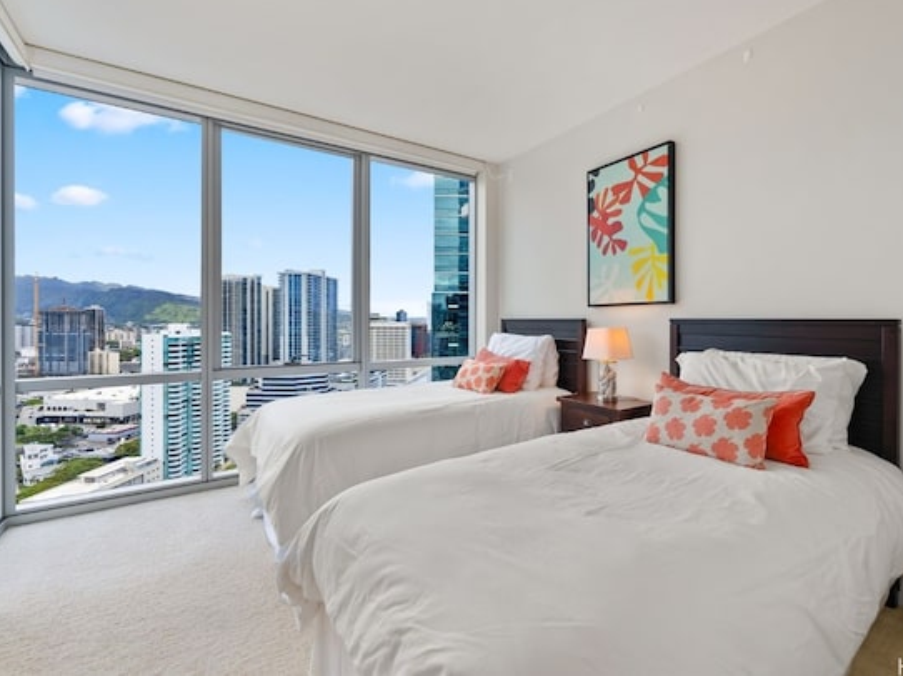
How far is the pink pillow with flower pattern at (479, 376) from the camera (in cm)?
334.9
